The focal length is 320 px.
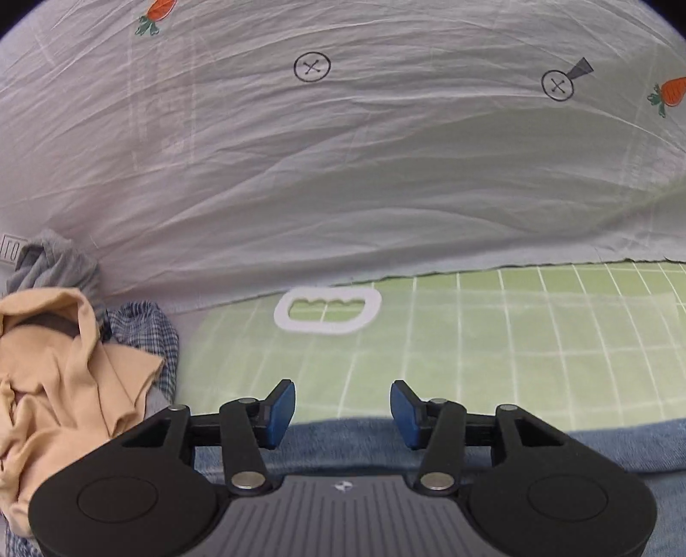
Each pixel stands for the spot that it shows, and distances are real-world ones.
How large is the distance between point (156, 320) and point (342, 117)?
0.859 ft

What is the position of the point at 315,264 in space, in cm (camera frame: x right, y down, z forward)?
(-2.5, -4.3, 29.2)

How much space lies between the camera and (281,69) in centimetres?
19.5

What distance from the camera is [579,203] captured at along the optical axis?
0.692ft

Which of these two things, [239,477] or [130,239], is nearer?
[239,477]

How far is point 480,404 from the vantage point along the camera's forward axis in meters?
0.179

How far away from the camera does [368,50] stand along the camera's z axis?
0.574 feet

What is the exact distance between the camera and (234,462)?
66 mm

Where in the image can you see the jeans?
(600, 446)

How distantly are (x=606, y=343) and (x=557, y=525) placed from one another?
20.3 cm

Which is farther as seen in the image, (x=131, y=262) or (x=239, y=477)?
(x=131, y=262)

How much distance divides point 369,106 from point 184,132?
6.70 inches

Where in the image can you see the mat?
[493, 351]

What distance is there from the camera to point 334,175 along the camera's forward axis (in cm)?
24.1

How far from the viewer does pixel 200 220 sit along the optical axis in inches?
11.08

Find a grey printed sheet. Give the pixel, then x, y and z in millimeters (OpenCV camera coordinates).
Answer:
[343,172], at (1, -110, 238)

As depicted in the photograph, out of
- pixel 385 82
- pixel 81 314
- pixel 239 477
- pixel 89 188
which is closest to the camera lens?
pixel 239 477

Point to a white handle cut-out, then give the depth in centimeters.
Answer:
(328,311), 27.6 centimeters

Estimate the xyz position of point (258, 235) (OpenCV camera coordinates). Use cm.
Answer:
(-7.8, -6.9, 28.3)

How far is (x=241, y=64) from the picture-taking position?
194 millimetres

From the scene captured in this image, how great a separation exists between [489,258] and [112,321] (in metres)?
0.381
